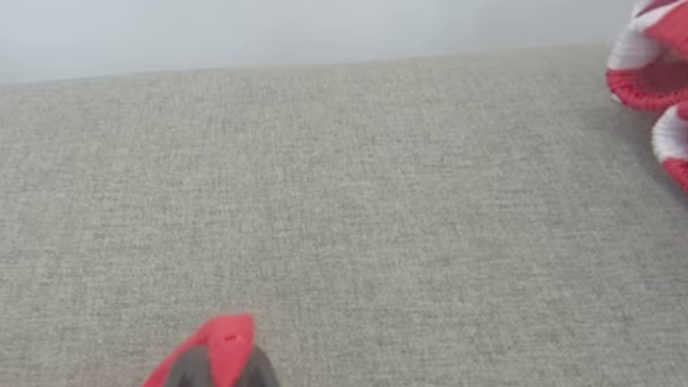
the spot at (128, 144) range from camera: 22 centimeters
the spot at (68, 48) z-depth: 40 centimeters
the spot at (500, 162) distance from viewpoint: 21 centimeters
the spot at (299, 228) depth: 18 centimeters
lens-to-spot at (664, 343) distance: 16 centimeters
